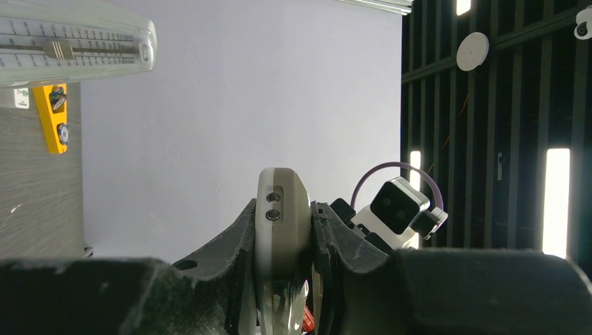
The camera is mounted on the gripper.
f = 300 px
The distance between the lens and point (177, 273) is 39 millimetres.
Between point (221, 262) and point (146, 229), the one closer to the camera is point (221, 262).
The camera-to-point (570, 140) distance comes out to 1618 millimetres.
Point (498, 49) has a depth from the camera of 1819 millimetres.
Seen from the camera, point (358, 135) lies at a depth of 970 millimetres.
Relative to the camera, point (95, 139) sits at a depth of 721 millimetres.
